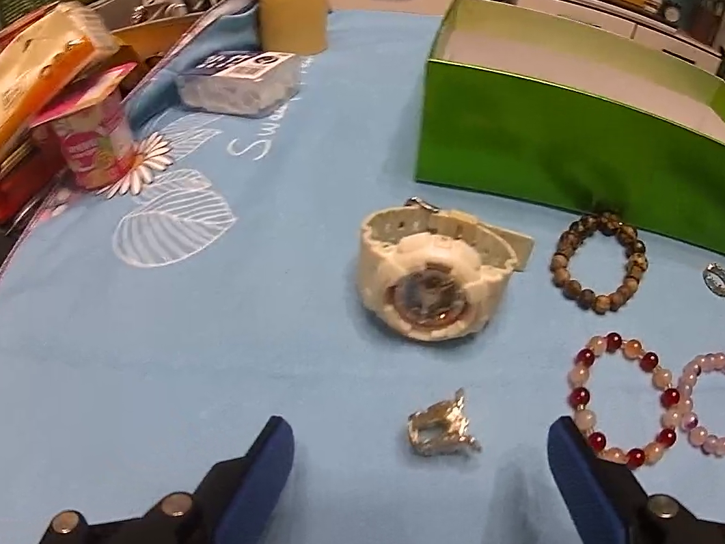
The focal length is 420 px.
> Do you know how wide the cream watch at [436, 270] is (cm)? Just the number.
5.6
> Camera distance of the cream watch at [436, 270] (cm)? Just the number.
14.1
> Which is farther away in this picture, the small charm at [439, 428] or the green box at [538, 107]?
green box
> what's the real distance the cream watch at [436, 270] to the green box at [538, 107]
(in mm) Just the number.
108
